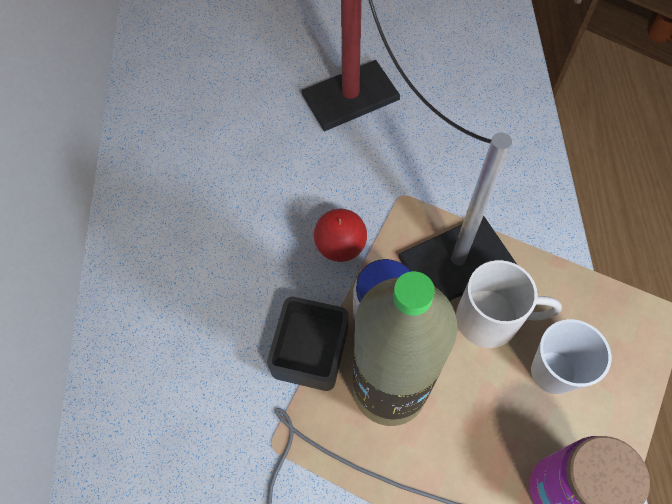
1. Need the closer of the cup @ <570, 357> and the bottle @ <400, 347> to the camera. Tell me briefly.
The bottle sits closer.
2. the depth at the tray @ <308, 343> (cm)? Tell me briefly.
The camera is 79.3 centimetres from the tray @ <308, 343>.
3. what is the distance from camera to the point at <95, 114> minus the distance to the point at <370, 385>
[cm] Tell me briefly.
It's 29.9 centimetres deeper.
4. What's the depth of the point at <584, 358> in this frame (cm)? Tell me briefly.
The point at <584, 358> sits about 74.9 centimetres away.
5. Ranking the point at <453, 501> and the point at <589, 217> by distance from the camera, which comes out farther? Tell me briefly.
The point at <589, 217>, I'd say.
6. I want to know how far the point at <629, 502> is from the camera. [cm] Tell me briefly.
Approximately 58.2 centimetres.
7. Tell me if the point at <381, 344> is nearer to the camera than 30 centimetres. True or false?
false
